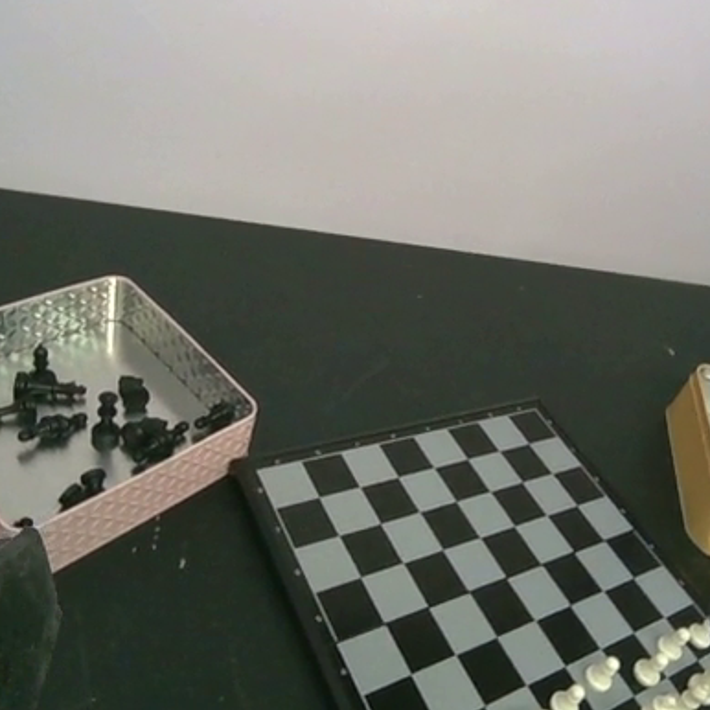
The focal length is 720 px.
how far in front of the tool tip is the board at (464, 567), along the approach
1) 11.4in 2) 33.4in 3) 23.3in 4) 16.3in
1
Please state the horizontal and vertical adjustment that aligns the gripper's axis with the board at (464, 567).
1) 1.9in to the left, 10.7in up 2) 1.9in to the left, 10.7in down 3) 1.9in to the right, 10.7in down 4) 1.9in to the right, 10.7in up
3
